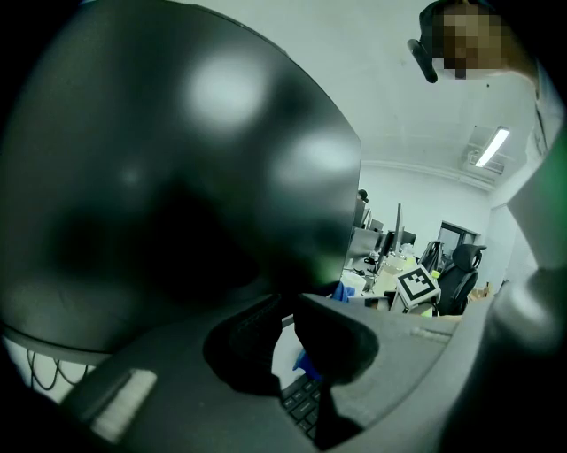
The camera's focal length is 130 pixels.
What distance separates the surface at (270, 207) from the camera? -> ~4.6 in
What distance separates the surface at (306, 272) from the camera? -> ~6.6 in
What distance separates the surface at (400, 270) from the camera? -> ~16.9 in
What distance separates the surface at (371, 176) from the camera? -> ~119.3 in
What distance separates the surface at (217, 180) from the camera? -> ~3.3 in
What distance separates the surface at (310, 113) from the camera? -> ~4.9 in
